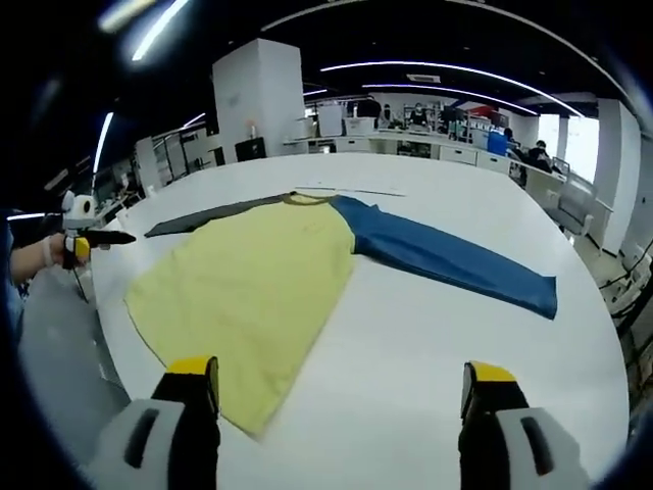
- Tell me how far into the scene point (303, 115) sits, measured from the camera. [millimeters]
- Approximately 2787 mm.
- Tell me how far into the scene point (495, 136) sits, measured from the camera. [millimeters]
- 1576 mm from the camera.
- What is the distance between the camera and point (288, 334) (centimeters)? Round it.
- The depth is 19 cm.
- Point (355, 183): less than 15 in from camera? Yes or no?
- no
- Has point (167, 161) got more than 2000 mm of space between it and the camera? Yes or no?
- yes
